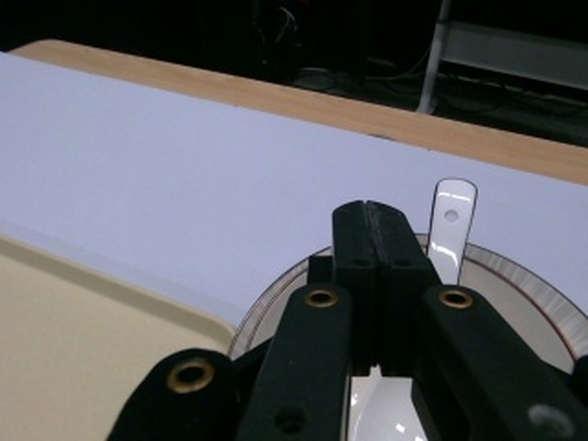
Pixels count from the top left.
Prompt: Distance of the surface at x=0, y=252 relative to the surface at x=482, y=101? Tell me briefly.
Response: roughly 183.9 cm

Prompt: What's the distance to the surface at x=0, y=252 from the camera position? Tell me briefly.
Response: Close to 27.7 cm.

Prompt: What is the depth value of the surface at x=258, y=68? Answer in a sentence.
Response: I'd say 162.6 cm.

Prompt: Is the surface at x=425, y=87 more remote from the camera than the surface at x=226, y=258? Write 1 for yes and 0 for no.
Response: 1

Prompt: How far away from the viewer does the surface at x=230, y=147 sit? Tell me briefly.
Response: Close to 36.2 cm.

Prompt: Give me the depth of the surface at x=482, y=101. Answer in a sentence.
Response: The depth is 170.0 cm.

Prompt: I'm wondering how far the surface at x=226, y=258 is from the surface at x=10, y=307. Answer in a sentence.
Response: I'd say 12.6 cm.

Prompt: Could you estimate how far the surface at x=10, y=307 is from the camera? Answer in a sentence.
Response: The depth is 24.7 cm.

